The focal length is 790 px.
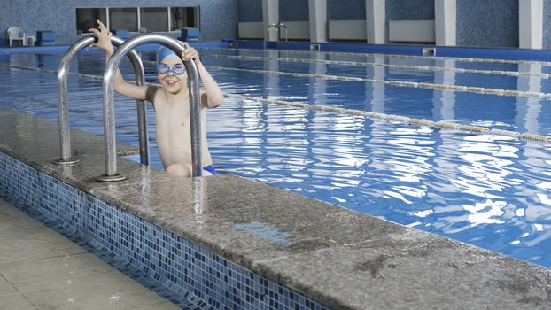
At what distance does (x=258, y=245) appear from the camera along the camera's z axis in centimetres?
255

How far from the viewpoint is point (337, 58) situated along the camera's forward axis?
2062 cm

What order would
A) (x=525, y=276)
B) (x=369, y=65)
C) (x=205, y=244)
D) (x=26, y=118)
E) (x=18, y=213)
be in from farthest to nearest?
(x=369, y=65)
(x=26, y=118)
(x=18, y=213)
(x=205, y=244)
(x=525, y=276)

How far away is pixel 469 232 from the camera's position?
471 cm

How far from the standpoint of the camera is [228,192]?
3.38 metres

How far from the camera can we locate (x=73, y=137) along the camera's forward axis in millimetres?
5125

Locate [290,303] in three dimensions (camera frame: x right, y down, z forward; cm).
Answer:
(4, 42, 226)

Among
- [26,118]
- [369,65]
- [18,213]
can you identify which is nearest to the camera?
[18,213]

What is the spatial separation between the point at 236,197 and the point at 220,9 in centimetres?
3086

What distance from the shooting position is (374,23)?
24.4m

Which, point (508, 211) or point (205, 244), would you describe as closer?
point (205, 244)

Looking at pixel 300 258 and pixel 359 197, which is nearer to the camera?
pixel 300 258

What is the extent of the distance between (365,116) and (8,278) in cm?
688

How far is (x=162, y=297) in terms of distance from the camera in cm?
285

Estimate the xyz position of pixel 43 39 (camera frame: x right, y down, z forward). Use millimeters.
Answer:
(-8195, -4090, 28125)

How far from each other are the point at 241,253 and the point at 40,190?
2.01 meters

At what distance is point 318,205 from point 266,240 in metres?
0.57

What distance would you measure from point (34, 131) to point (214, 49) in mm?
23163

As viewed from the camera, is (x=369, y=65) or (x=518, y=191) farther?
(x=369, y=65)

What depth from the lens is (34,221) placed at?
12.7 feet

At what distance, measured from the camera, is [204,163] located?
4.41 meters

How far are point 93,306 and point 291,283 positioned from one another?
0.82m

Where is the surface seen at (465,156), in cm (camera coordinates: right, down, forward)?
(162, 1, 679)
